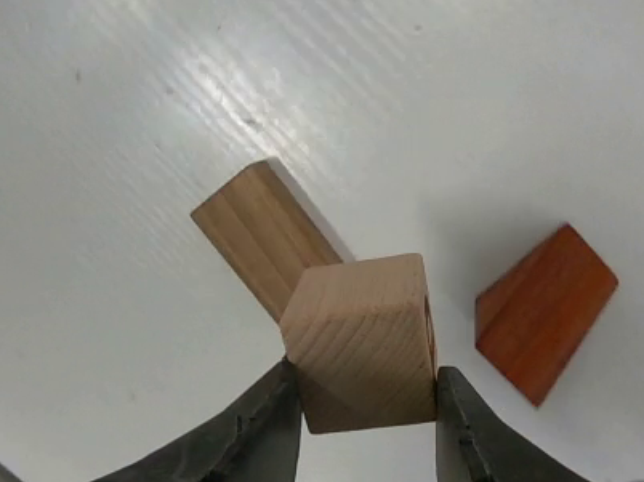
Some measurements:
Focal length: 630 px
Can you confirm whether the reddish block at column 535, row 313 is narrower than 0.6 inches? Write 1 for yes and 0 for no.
0

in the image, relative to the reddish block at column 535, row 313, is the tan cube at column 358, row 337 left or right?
left

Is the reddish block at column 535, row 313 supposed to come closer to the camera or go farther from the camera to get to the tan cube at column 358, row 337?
closer

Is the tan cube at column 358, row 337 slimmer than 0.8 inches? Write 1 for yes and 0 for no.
0

